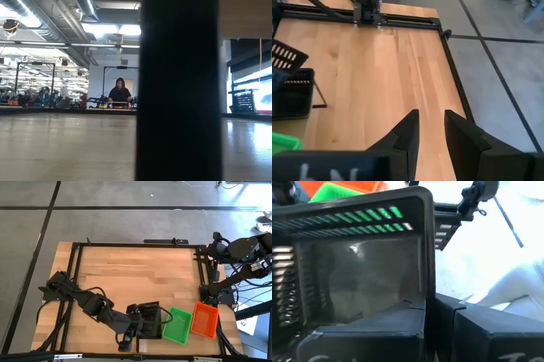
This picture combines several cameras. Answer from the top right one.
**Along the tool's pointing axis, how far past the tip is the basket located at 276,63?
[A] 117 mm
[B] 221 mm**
[B]

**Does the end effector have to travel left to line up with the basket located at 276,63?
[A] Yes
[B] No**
[A]

